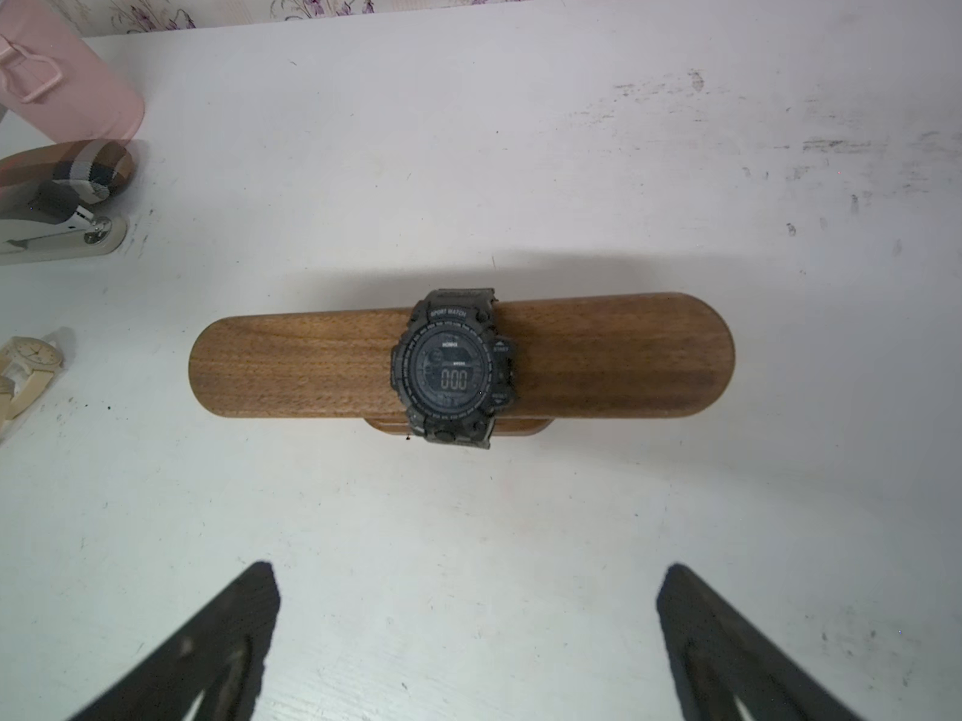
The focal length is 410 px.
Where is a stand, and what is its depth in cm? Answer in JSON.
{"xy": [316, 362], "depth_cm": 19.8}
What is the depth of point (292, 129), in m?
0.375
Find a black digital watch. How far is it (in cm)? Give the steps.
Pixel: (458, 369)
Opposite edges: (390, 370), (513, 367)
Apparent size = sqrt((513 - 390)**2 + (370 - 367)**2) = 123 px
Actual size ~ 5.1 cm
Depth = focal length * actual size / apparent size = 410 * 5.1 / 123 = 17.0 cm
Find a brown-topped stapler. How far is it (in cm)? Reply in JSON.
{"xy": [46, 201], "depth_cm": 32.9}
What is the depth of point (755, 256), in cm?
25.4
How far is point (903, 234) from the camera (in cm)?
24.0
